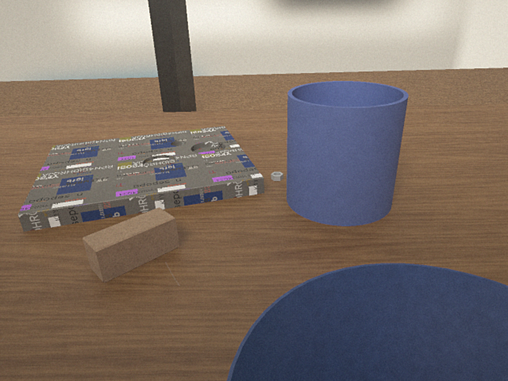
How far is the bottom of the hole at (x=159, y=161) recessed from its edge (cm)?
0.3
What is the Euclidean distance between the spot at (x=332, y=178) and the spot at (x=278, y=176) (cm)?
8.9
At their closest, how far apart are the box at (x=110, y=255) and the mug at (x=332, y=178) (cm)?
9.3
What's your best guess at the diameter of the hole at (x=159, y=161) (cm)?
3.2
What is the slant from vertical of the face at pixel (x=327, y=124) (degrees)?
0
